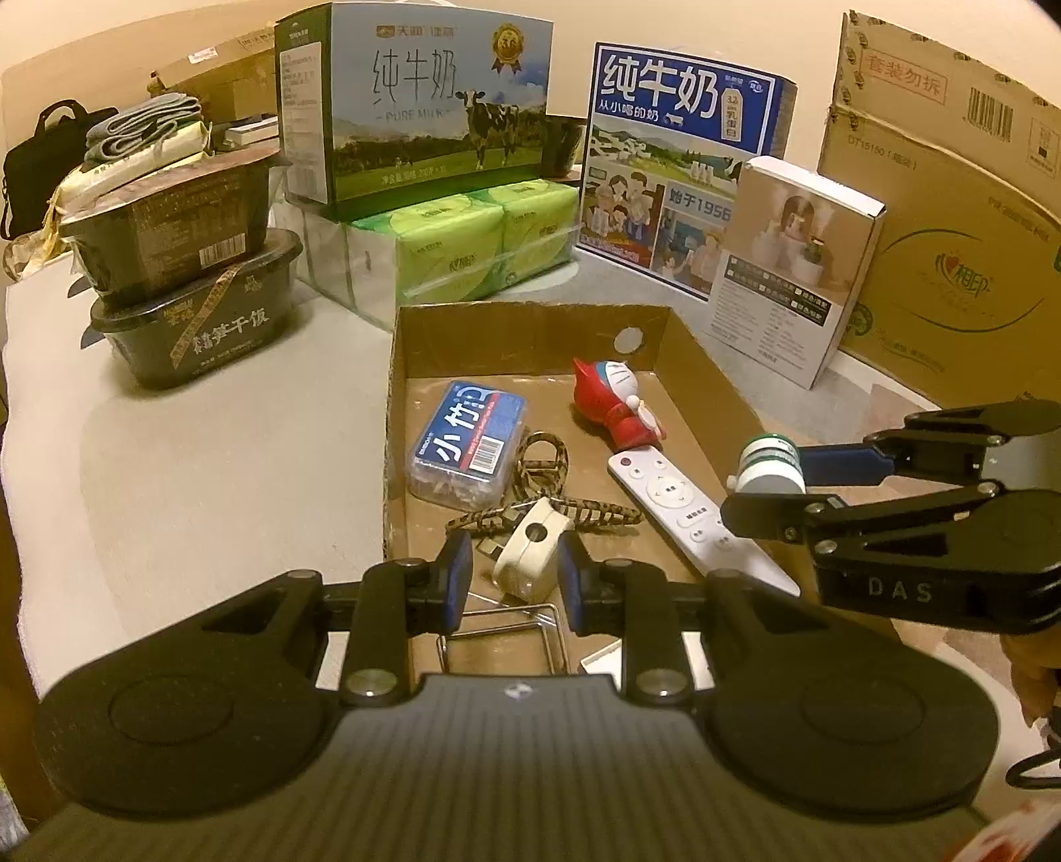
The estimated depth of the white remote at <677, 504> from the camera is 28cm.
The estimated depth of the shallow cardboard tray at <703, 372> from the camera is 33cm.
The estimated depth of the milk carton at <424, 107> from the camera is 37cm.
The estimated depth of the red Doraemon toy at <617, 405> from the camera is 31cm.
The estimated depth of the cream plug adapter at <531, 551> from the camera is 21cm.
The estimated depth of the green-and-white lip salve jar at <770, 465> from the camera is 18cm.
